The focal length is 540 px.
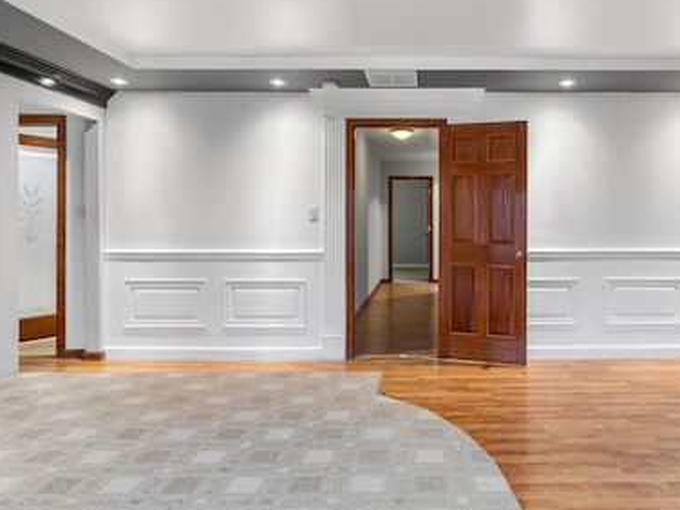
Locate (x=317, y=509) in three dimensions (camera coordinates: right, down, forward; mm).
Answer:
(-70, 951, 2090)

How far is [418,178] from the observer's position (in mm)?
10384

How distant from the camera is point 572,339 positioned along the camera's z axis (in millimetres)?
4614

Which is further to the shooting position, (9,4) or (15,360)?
(15,360)

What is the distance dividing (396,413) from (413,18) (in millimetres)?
2376

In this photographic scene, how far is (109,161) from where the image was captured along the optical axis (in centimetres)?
521

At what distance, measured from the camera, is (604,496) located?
89.2 inches

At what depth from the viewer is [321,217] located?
16.2ft

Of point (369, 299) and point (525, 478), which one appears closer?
point (525, 478)

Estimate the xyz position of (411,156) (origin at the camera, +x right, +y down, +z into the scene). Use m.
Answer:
(1.44, -1.94, 10.49)

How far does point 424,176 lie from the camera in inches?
412

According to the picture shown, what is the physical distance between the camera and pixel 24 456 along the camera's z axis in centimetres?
276

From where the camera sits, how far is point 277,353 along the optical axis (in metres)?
5.04

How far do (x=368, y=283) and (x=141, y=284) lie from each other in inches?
147

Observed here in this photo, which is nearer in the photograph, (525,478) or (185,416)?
(525,478)

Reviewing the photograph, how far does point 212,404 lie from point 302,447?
938 millimetres

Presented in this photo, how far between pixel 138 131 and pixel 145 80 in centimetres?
57

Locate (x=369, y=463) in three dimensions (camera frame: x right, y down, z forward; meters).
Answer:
(0.15, 0.93, 2.45)

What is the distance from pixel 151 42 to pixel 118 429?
2.59 m

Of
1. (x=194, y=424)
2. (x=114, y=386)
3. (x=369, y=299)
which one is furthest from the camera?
(x=369, y=299)

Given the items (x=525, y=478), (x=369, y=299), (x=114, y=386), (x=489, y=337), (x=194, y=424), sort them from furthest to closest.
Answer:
(x=369, y=299) > (x=489, y=337) > (x=114, y=386) > (x=194, y=424) > (x=525, y=478)

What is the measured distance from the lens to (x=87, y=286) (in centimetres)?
526

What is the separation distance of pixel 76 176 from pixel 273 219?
1.80 metres
